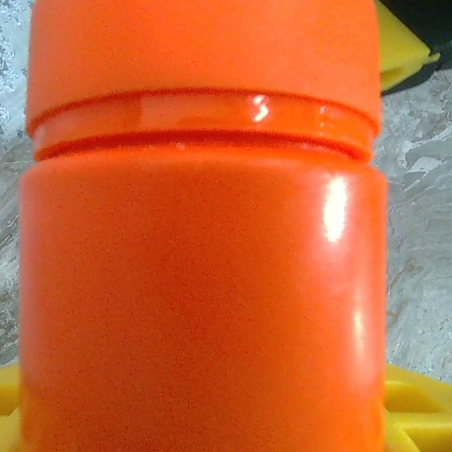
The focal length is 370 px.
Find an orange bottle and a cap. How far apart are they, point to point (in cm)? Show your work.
Orange bottle: at (202, 197), depth ≈ 4.4 cm
Cap: at (96, 49), depth ≈ 4.7 cm
Difference in the image plane ≈ 2.4 cm
Depth difference = 4.7 − 4.4 = 0.3 cm
Straight-line distance = √(difference in the image plane² + depth difference²) = √(2.4² + 0.3²) = 2.4 cm
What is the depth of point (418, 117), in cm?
43.7
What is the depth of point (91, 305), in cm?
4.7
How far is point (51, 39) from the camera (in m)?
0.051
